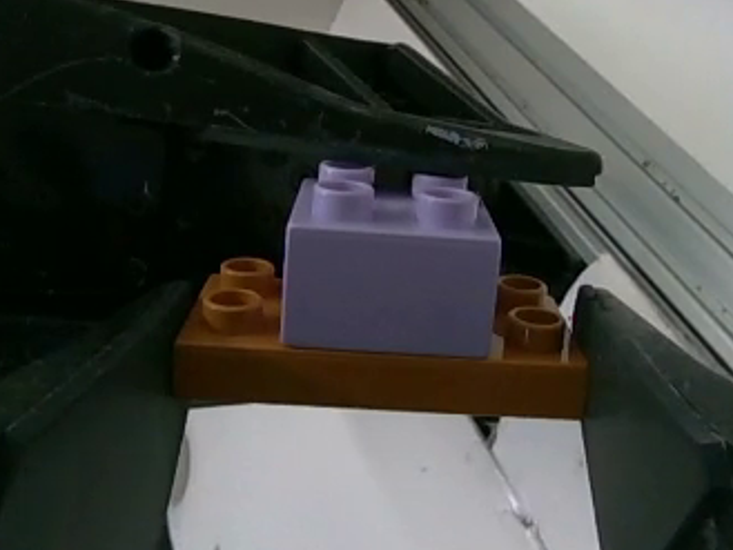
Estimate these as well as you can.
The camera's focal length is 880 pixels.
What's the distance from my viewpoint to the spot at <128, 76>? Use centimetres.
around 15.7 cm
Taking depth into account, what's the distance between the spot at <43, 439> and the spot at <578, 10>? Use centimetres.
around 48.4 cm
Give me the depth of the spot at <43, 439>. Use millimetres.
around 91 mm
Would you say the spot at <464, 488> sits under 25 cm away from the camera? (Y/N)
N
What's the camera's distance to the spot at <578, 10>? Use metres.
around 0.512 m
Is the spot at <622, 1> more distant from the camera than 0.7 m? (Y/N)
N
